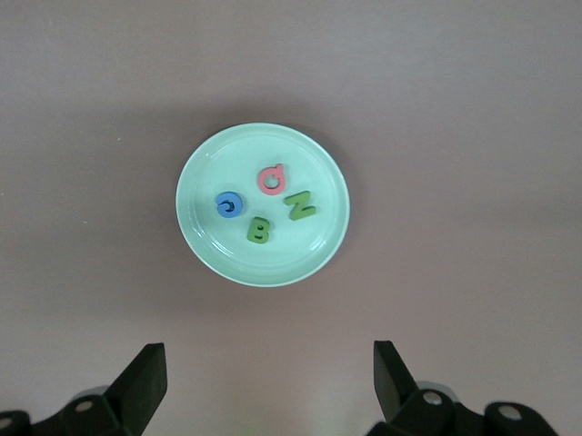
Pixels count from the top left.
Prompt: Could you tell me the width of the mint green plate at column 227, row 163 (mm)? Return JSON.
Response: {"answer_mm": 196}

